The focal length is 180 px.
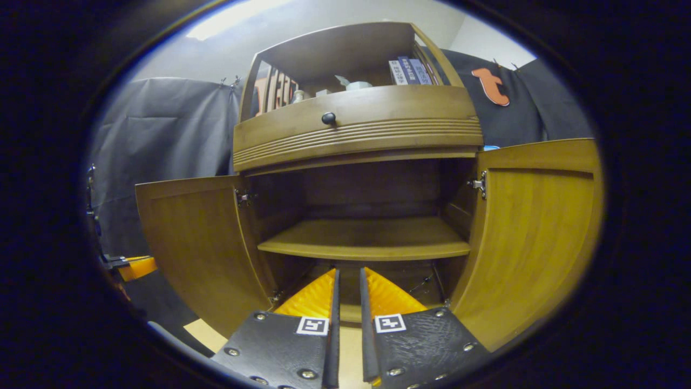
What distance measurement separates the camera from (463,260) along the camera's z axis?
0.32 m

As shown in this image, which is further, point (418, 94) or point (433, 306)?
point (433, 306)

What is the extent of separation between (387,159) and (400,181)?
382mm

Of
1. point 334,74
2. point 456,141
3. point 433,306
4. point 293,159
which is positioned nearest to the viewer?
point 456,141

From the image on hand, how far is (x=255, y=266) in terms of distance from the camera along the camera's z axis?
39.5cm

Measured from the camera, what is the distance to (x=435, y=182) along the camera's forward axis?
0.60 m

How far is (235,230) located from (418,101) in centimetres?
48.8

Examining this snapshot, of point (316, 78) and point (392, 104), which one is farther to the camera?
point (316, 78)

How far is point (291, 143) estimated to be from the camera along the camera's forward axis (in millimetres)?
304

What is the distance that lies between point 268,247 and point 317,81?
32.41 inches

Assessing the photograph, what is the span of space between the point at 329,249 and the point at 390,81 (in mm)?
745

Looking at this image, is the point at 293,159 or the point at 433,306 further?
the point at 433,306

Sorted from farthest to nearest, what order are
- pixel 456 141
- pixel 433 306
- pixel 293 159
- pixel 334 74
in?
pixel 334 74 > pixel 433 306 > pixel 293 159 > pixel 456 141

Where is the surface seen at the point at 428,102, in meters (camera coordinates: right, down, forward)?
(0.143, -0.189, 0.236)

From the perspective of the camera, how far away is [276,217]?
0.52 m

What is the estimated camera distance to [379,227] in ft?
1.78

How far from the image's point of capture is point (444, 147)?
0.25m

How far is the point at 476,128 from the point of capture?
22.0 centimetres

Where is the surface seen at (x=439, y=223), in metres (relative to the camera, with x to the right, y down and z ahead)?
(0.300, 0.093, 0.503)

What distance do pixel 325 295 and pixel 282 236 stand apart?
0.45 meters

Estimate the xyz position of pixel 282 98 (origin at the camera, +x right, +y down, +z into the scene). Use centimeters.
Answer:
(-27.2, -48.0, 58.5)

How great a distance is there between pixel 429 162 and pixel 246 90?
68.6 cm

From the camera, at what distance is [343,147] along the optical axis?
0.918 ft
